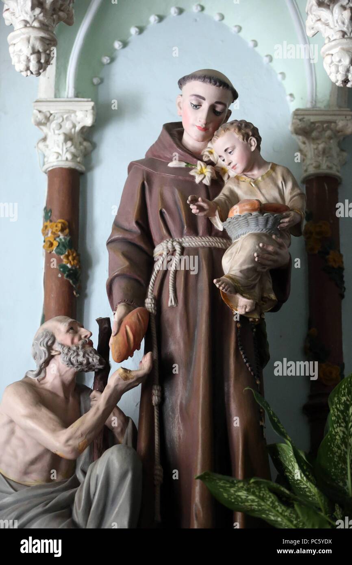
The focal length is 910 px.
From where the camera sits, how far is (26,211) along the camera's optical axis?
3432 millimetres

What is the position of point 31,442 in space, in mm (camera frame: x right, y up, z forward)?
(-403, -447, 2547)

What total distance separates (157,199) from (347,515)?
1.11m

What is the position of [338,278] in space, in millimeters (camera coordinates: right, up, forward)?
(588, 15, 3301)

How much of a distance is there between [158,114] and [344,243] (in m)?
0.87

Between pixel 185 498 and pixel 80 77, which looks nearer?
pixel 185 498

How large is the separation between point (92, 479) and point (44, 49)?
1.40 metres

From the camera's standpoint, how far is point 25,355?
330 cm

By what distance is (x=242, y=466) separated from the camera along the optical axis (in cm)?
246

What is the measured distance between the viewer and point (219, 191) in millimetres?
2838

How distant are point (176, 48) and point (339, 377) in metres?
1.43

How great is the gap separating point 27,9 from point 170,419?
1401 mm

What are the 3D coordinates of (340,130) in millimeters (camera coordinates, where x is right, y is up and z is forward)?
(616, 570, 3416)

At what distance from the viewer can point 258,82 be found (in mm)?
3553

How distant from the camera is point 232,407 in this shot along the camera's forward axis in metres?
2.54

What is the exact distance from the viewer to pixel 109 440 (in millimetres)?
2674

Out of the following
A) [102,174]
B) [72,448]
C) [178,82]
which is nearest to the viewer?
[72,448]

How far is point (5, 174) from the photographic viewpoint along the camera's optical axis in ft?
11.4

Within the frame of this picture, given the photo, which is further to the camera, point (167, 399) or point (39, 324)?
point (39, 324)

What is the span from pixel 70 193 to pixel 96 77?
0.51 metres

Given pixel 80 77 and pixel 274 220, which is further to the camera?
pixel 80 77

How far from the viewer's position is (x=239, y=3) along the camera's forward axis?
11.7 feet

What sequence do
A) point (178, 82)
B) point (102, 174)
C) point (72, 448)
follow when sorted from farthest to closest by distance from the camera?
point (102, 174)
point (178, 82)
point (72, 448)
